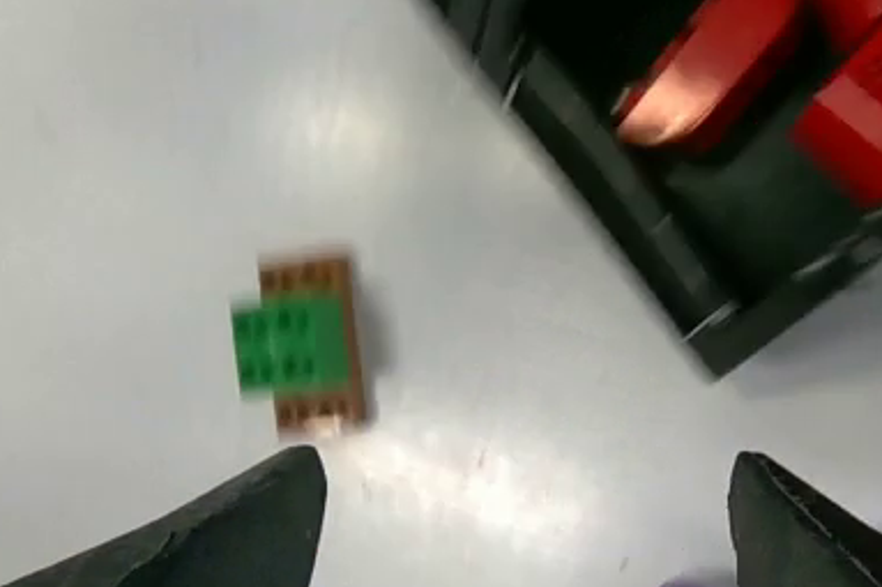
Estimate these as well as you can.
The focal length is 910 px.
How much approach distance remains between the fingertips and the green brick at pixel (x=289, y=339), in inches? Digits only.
4.7
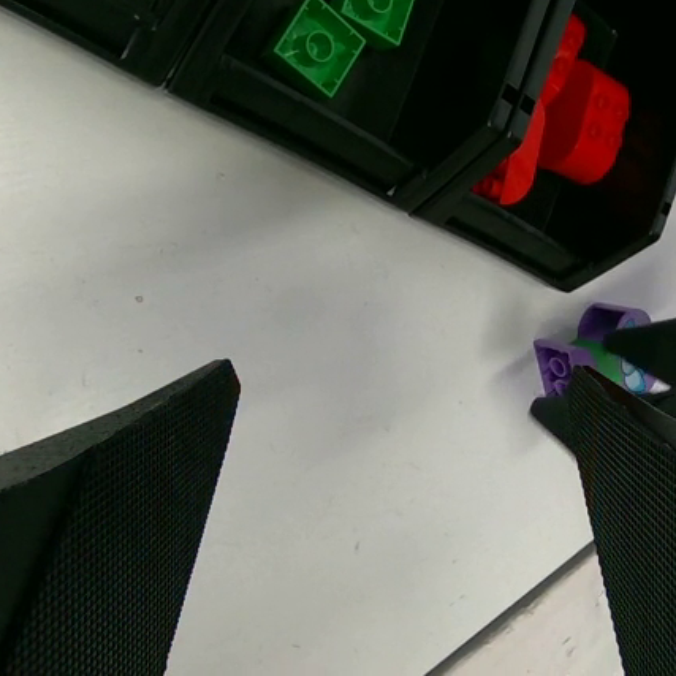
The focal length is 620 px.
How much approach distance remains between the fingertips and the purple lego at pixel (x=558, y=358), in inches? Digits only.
5.5
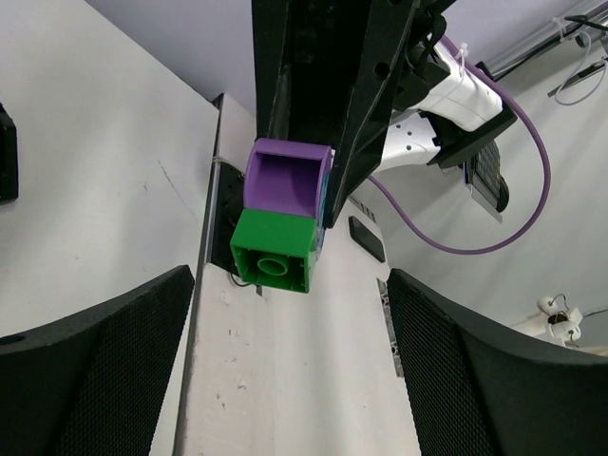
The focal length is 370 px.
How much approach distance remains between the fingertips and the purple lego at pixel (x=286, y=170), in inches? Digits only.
1.4
